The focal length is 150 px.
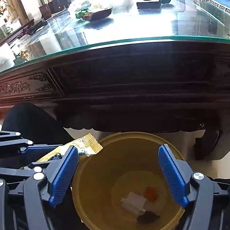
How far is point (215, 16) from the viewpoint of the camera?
9.33 inches

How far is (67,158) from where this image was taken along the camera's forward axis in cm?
9.8

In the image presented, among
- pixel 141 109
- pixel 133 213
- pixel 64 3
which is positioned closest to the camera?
pixel 141 109

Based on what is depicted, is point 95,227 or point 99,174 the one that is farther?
point 99,174

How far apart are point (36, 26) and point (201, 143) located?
90.0cm

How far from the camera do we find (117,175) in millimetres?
524

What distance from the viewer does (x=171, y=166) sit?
0.284 feet

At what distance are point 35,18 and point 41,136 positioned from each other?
2.77 meters

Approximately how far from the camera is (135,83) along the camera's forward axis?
0.30 meters

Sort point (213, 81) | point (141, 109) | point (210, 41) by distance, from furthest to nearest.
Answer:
point (141, 109) > point (213, 81) > point (210, 41)

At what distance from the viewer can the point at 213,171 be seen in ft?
1.51

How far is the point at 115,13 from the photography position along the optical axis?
0.36 meters

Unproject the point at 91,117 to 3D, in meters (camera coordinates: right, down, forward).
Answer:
(-0.063, 0.009, 0.394)

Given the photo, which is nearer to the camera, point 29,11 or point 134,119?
point 134,119

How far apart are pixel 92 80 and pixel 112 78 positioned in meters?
0.05

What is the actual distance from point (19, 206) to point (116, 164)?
0.44 metres

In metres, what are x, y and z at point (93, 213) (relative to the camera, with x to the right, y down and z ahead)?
(-0.057, 0.258, 0.319)

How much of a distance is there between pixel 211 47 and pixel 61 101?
370mm

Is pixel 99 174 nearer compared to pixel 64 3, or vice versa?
pixel 99 174

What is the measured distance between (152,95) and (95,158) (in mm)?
227

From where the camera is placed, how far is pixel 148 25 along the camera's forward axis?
0.800 ft

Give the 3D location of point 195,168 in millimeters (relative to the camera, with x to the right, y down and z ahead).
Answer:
(321, 216, 495)

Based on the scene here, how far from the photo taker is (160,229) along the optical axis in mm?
224
